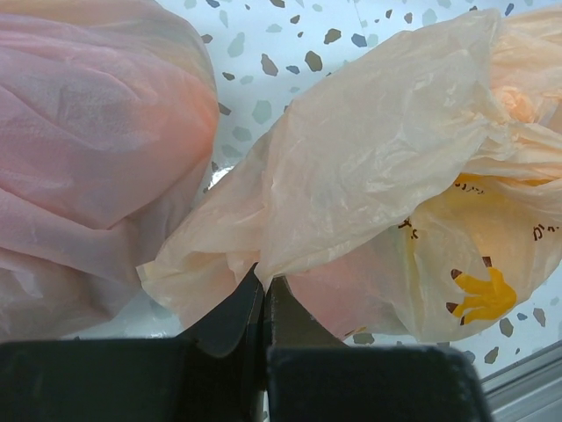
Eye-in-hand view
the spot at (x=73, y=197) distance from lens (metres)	0.142
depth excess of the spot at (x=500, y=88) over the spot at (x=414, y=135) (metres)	0.045
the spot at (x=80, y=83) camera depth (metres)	0.135
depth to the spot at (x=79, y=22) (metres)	0.159
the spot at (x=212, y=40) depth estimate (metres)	0.280
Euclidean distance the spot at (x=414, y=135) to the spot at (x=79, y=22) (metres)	0.162
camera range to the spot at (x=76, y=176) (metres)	0.138
